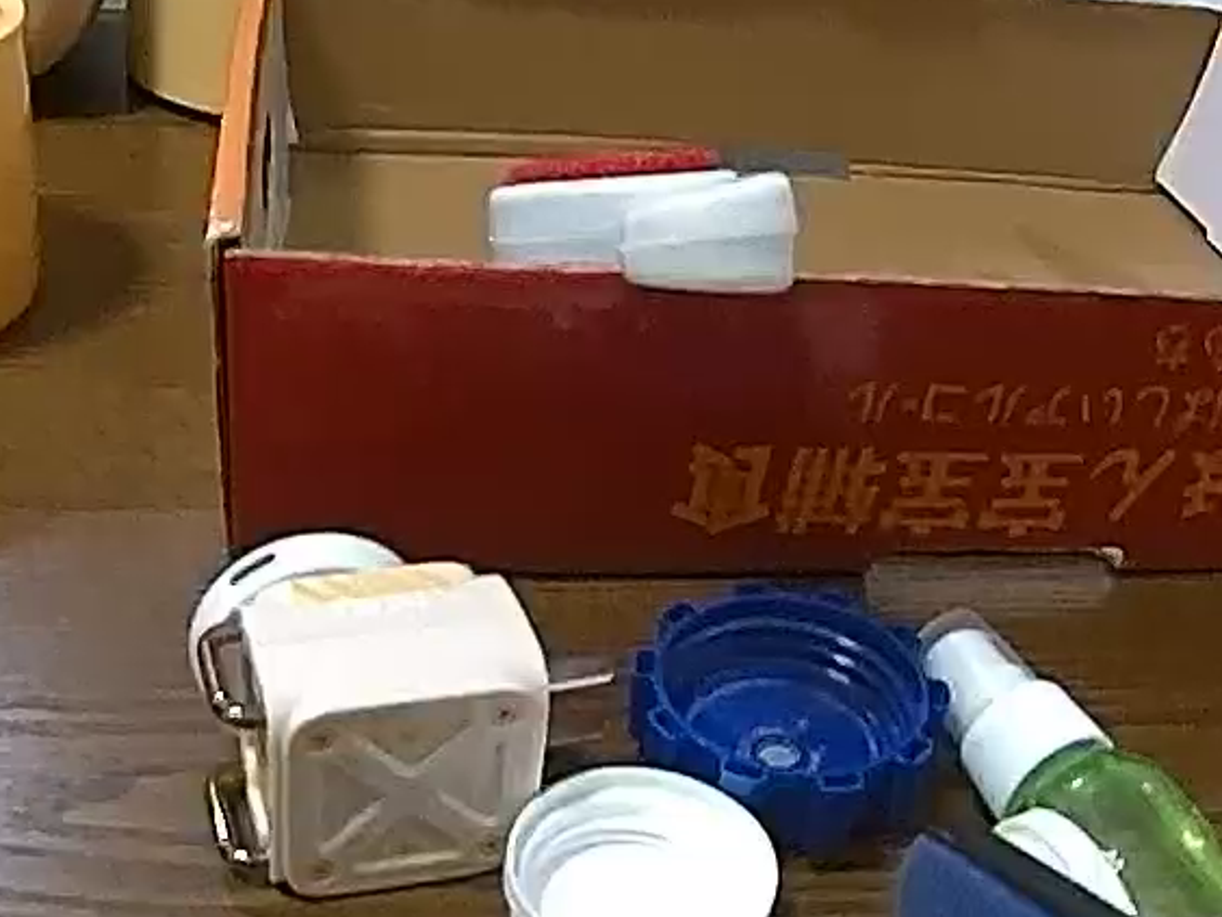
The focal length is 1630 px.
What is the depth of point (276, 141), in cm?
42.5
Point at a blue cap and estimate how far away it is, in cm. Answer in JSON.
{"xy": [785, 699], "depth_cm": 28.5}
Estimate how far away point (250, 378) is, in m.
0.292
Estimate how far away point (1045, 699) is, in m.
0.255
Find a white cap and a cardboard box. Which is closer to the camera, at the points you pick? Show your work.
White cap: at (640, 885), depth: about 23.5 cm
Cardboard box: at (1073, 308), depth: about 28.7 cm
Compare the depths: 23.5 < 28.7
Closer to the camera: white cap
